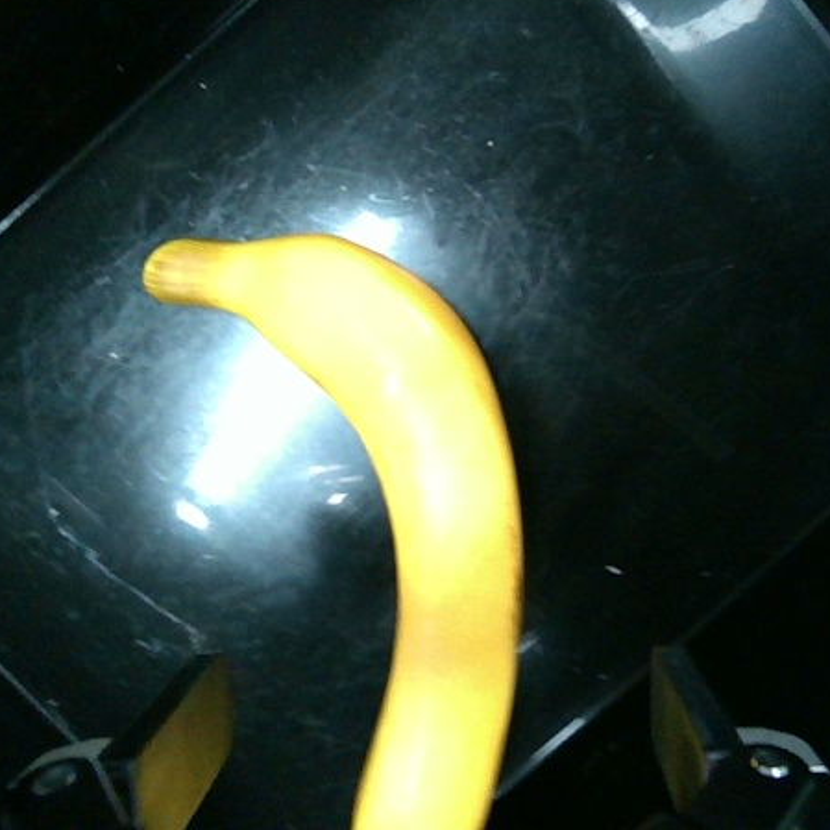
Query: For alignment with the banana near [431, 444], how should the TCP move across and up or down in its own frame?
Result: Left by 0.003 meters / up by 0.050 meters
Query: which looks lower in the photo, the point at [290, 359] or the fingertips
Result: The fingertips
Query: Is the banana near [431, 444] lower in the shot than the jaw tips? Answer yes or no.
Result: No
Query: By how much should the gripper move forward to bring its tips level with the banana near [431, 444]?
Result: Approximately 0.010 meters
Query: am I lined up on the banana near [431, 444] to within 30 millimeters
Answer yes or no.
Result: No
